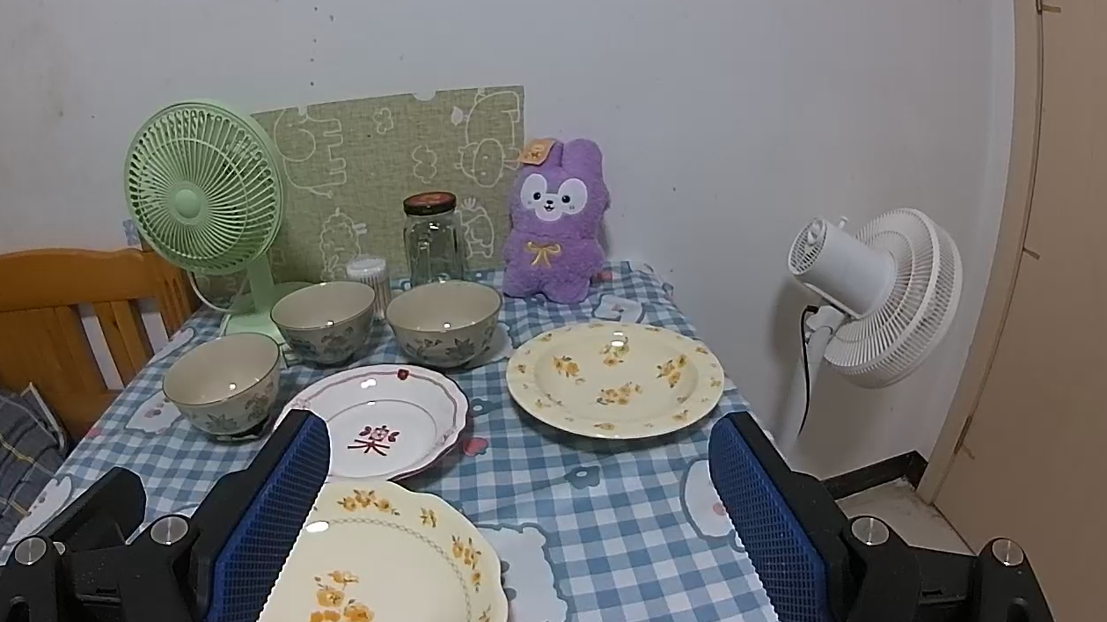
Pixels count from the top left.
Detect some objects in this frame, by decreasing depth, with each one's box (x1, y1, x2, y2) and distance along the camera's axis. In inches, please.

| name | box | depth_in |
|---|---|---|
| purple plush toy | [503, 139, 609, 304] | 28.0 |
| glass jar | [403, 192, 465, 286] | 27.9 |
| white fan | [777, 209, 962, 450] | 26.3 |
| ceramic bowl | [271, 281, 375, 365] | 24.8 |
| ceramic bowl | [386, 281, 502, 369] | 24.2 |
| yellow floral plate | [508, 320, 724, 440] | 21.4 |
| green fan | [124, 101, 291, 342] | 20.6 |
| ceramic bowl | [163, 333, 281, 440] | 19.5 |
| white plate | [288, 363, 468, 480] | 19.3 |

